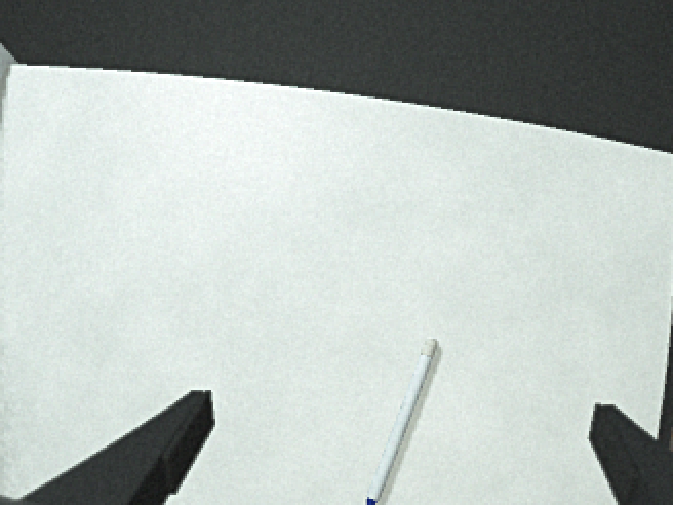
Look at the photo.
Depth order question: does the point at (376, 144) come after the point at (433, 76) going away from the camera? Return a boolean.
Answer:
False
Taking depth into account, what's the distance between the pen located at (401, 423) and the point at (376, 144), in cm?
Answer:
22.5 centimeters
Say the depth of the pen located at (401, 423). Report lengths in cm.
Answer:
39.5 centimeters
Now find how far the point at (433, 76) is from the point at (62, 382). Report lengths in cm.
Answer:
113.0 centimeters
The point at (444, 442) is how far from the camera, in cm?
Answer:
39.5 centimeters
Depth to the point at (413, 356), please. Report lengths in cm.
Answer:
41.9 centimeters
